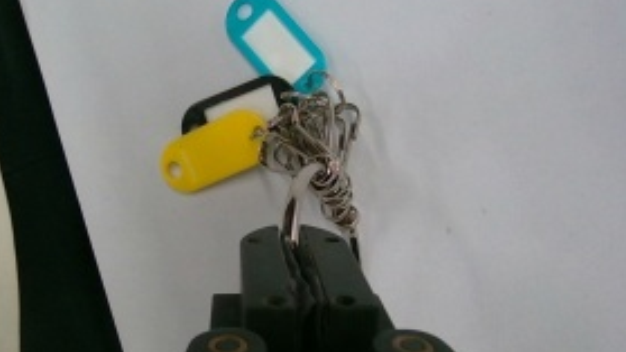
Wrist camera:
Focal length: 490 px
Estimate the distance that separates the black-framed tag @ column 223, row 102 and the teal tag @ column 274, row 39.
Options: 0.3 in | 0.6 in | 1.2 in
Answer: 1.2 in
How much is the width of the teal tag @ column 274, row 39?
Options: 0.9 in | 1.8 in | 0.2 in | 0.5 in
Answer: 0.9 in
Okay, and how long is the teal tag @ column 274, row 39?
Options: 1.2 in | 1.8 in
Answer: 1.8 in
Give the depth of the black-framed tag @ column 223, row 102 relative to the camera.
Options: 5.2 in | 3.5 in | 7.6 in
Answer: 7.6 in
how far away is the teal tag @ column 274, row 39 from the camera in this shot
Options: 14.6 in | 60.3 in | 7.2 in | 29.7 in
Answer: 7.2 in
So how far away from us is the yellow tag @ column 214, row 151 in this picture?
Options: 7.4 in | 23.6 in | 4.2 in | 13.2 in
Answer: 7.4 in
